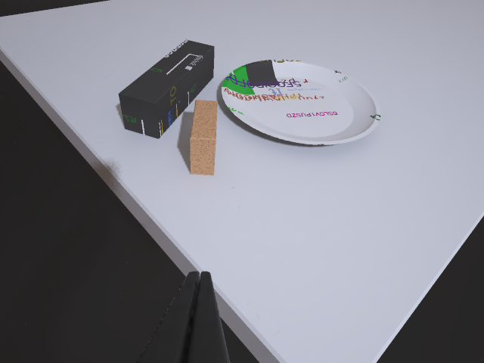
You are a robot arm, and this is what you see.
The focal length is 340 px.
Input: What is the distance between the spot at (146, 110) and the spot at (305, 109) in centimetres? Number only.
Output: 16.2
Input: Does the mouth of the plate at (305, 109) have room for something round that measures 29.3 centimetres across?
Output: Nope.
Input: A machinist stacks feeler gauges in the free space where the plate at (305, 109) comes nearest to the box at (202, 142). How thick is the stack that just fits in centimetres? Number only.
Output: 2.2
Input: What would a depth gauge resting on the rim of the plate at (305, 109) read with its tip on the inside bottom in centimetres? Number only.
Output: 1.0
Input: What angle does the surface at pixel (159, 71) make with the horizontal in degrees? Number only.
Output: 0
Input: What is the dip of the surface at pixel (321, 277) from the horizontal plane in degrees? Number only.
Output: 0
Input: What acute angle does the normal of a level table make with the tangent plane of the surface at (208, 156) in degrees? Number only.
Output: 0
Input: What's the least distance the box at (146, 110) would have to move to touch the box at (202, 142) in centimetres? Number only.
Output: 2.6
